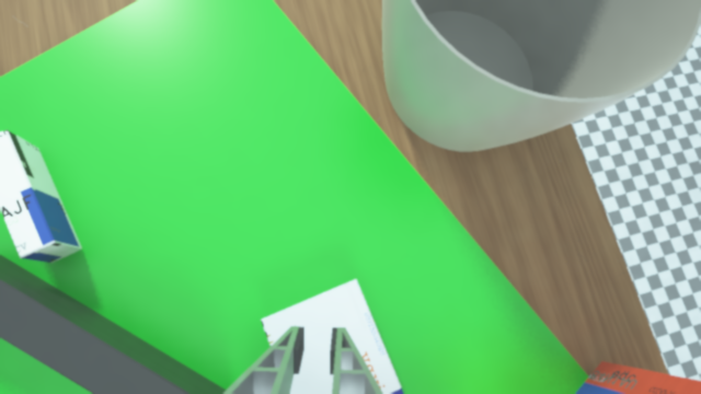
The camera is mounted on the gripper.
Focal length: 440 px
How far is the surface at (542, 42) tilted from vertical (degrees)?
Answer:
13°
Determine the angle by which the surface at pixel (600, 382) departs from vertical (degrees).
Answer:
0°
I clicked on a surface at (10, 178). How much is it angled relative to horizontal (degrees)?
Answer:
0°
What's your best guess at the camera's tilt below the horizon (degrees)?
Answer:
75°
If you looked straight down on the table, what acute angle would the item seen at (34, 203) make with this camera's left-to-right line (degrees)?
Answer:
61°
